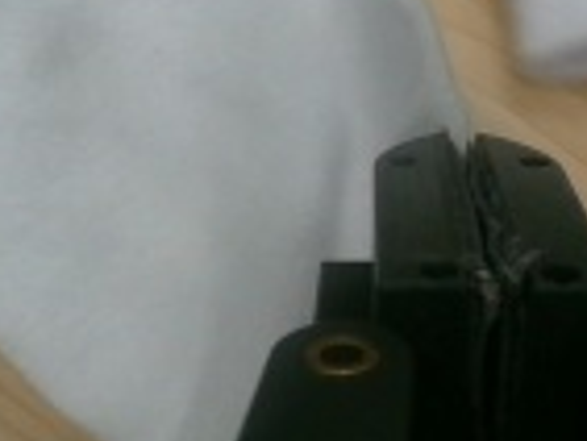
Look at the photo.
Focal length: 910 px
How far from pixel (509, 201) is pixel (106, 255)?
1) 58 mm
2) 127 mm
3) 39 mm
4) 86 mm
4
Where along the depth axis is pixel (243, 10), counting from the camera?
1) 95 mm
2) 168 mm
2
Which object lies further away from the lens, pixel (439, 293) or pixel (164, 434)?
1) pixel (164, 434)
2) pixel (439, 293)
1
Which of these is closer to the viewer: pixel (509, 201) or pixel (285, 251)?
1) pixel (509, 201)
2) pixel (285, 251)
1
